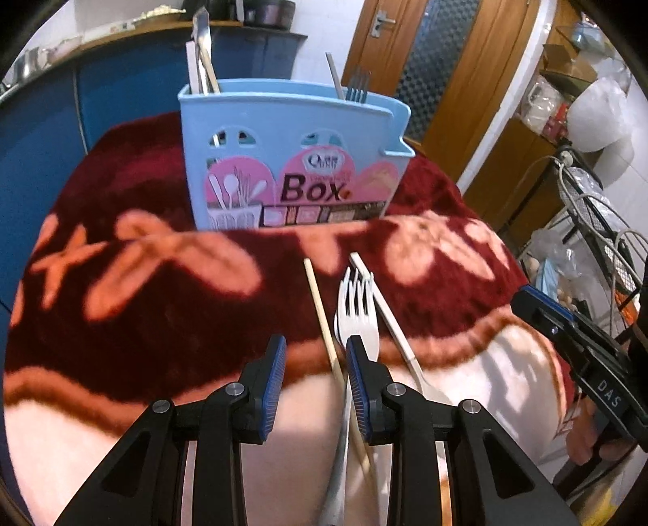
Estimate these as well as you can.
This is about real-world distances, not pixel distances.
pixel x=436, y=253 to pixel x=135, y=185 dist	31.6 cm
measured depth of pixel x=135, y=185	19.8 cm
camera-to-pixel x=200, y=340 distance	13.3 cm
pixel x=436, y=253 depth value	22.4 cm
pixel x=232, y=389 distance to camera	7.6 cm
